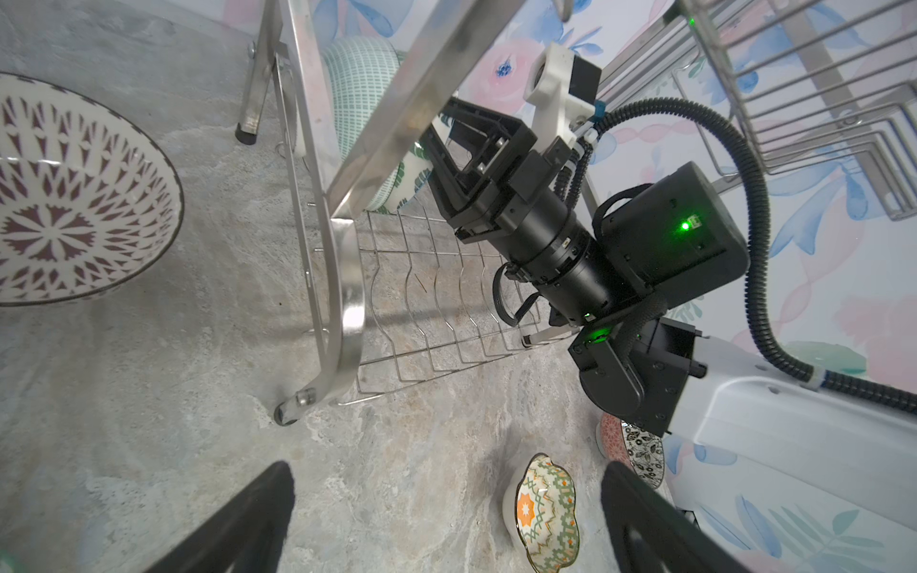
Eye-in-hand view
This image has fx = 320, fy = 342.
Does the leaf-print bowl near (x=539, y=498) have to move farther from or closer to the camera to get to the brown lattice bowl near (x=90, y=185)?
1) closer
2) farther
1

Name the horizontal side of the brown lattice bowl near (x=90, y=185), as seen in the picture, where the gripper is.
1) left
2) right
2

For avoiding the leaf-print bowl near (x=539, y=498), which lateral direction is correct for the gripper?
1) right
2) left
2

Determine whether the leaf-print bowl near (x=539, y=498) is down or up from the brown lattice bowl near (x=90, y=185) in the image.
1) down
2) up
1

